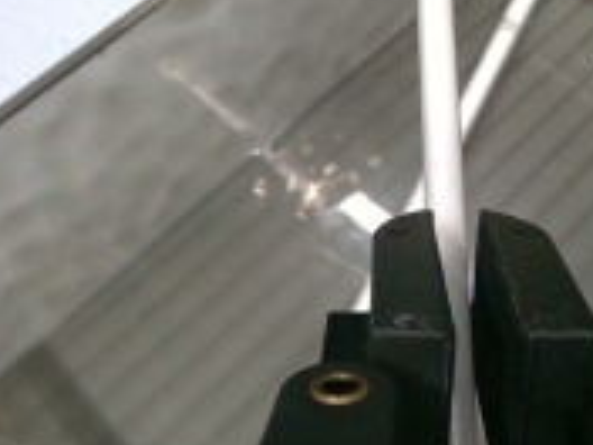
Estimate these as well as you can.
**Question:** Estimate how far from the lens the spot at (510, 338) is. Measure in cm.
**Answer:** 7.5

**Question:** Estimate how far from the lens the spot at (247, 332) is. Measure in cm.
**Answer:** 21.0

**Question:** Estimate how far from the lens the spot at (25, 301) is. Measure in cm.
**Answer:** 20.7

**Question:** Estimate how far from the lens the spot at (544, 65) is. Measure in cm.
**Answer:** 23.1

